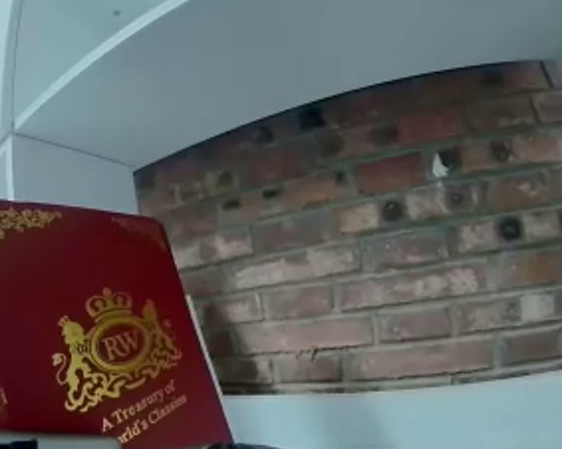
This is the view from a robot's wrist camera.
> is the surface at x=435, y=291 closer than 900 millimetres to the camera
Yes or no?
Yes.
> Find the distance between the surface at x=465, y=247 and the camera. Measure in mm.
That's 436 millimetres.
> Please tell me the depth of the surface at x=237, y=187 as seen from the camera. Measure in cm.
Depth: 54.3 centimetres.
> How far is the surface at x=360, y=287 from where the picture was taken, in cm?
Looks like 47.0 centimetres.
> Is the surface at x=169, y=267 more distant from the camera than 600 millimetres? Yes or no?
No.
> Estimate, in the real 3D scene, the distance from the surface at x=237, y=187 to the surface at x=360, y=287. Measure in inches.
I get 10.7 inches.
